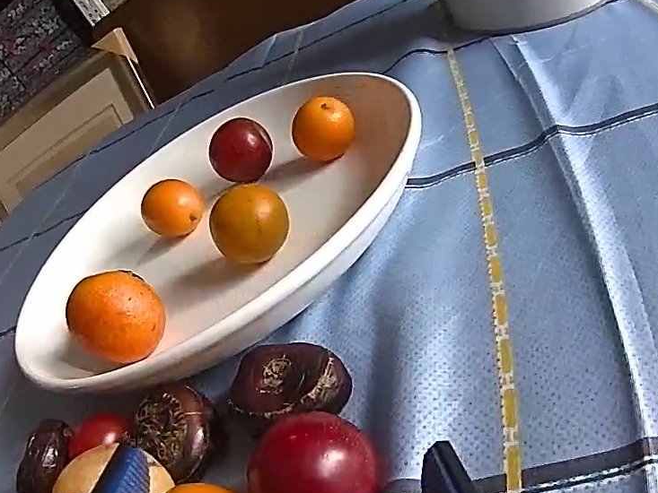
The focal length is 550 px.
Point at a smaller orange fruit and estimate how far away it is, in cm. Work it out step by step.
Location: (171, 209)
Endpoints: (159, 234), (185, 181)
Apparent size = √((185 − 159)² + (234 − 181)²) = 59 px
Real size ≈ 3.6 cm
Depth = focal length × real size / apparent size = 550 × 3.6 / 59 = 33.6 cm
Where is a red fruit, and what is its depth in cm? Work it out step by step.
Location: (316, 484)
Endpoints: (248, 490), (377, 464)
Apparent size = √((377 − 248)² + (490 − 464)²) = 132 px
Real size ≈ 3.7 cm
Depth = focal length × real size / apparent size = 550 × 3.7 / 132 = 15.4 cm
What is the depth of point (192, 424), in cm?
20.1
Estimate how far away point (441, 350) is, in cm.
18.7
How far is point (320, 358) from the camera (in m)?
0.189
